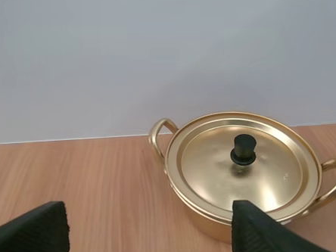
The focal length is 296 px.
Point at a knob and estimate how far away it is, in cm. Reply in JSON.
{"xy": [243, 150], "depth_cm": 30.8}
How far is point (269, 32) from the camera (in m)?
0.377
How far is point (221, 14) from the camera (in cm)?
35.7
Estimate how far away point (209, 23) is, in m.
0.363
